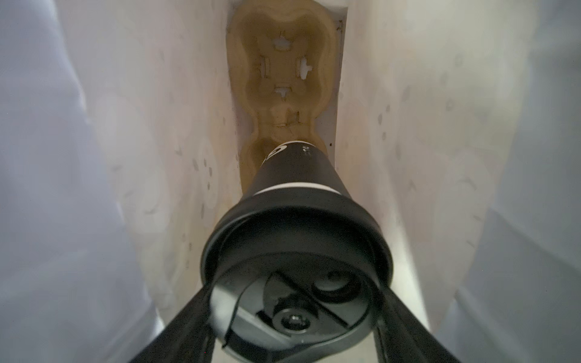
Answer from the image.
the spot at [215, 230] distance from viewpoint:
75 millimetres.
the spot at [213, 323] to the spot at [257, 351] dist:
24 millimetres.
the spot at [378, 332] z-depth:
81 millimetres.
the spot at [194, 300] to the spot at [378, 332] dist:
72 millimetres.
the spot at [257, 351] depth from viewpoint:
84 millimetres.
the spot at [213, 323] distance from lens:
76 millimetres.
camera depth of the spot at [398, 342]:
66 millimetres.
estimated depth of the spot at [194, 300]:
77 millimetres.
